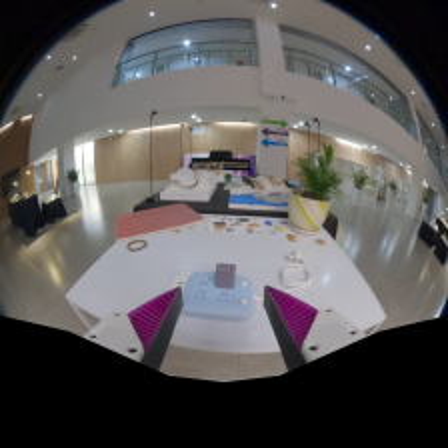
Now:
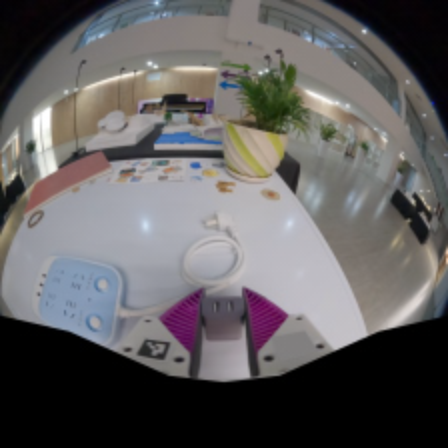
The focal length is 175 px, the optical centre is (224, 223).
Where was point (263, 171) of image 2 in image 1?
[314, 226]
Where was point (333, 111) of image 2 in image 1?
[362, 155]
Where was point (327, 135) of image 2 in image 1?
[359, 182]
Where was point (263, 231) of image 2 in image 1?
[319, 262]
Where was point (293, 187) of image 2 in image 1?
[333, 236]
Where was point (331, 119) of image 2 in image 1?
[361, 164]
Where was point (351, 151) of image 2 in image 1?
[382, 194]
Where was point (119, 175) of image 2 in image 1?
[213, 225]
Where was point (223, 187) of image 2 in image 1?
[290, 237]
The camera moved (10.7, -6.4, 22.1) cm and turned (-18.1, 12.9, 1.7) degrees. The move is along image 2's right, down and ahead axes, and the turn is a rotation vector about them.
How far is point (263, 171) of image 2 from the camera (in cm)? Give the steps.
Same point in image 1: (314, 226)
Lens distortion: too large to triangulate
Estimated depth ≈ 42.9 cm
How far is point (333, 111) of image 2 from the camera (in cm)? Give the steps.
Same point in image 1: (362, 155)
Lens distortion: too large to triangulate
Estimated depth ≈ 461.5 cm
